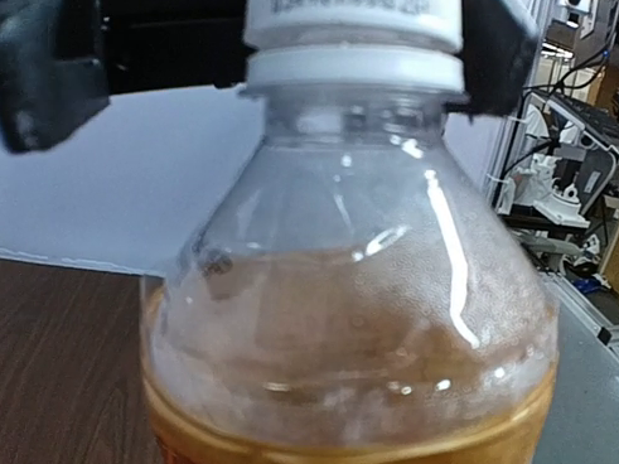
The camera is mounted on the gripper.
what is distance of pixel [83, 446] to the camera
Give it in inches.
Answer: 14.5 in
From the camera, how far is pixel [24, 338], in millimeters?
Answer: 489 mm
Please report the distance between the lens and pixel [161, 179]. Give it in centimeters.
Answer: 66.4 cm
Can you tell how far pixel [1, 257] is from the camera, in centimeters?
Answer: 65.6 cm
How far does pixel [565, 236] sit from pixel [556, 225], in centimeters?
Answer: 14.3 cm
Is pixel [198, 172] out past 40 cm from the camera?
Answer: Yes
